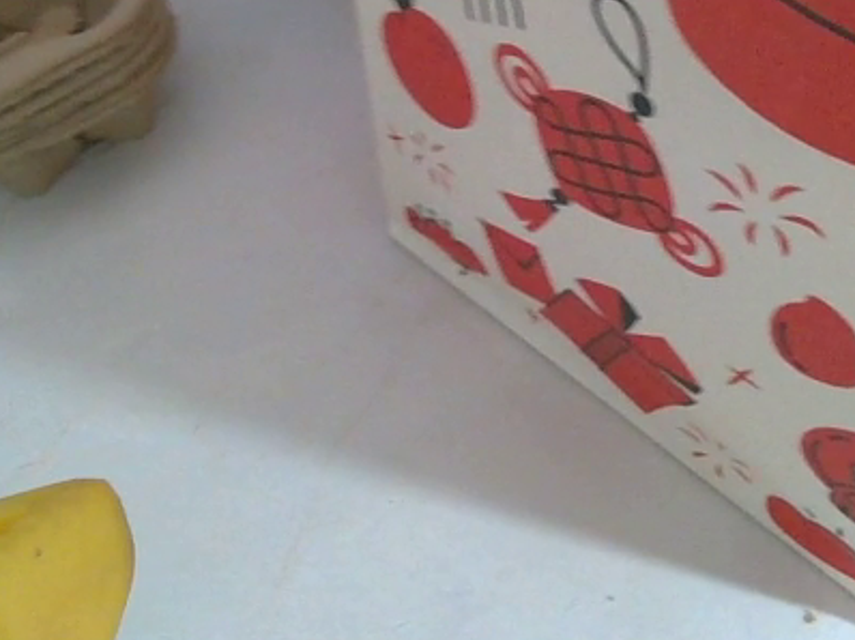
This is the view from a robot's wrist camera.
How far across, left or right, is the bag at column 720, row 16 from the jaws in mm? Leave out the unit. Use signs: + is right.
31
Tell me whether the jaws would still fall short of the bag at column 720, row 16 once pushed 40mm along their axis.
Yes.
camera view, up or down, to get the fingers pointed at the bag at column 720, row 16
up
